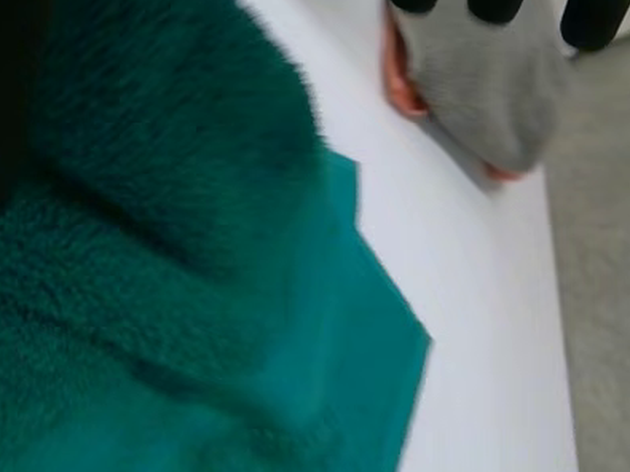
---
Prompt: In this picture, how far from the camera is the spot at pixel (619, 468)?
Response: 54.3 cm

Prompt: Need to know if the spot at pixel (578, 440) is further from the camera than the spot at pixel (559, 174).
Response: nope

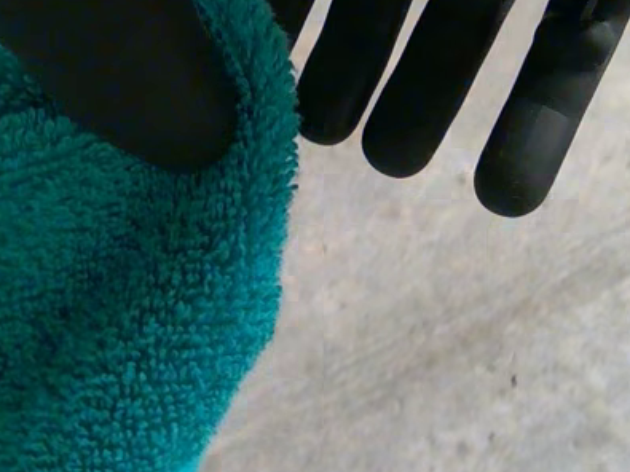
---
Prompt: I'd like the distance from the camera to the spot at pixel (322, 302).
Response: 68.5 cm

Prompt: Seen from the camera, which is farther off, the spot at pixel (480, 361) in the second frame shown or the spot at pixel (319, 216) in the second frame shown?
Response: the spot at pixel (319, 216) in the second frame shown

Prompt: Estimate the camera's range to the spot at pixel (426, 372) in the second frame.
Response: 63.0 cm

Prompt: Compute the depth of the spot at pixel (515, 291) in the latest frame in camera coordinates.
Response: 63.4 cm

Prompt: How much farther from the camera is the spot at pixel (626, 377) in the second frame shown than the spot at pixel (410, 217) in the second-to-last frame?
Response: 17.7 cm

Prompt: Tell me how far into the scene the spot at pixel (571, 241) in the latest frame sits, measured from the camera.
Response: 63.5 cm

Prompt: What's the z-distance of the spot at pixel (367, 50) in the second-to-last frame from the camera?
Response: 40.8 cm

